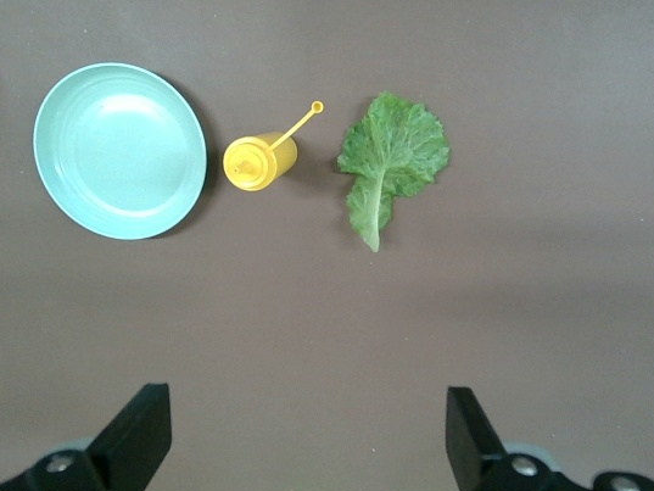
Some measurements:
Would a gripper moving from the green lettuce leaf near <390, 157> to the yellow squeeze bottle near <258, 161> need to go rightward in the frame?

No

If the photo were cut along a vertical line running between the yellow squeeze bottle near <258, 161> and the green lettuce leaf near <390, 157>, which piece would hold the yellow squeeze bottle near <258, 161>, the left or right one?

Left

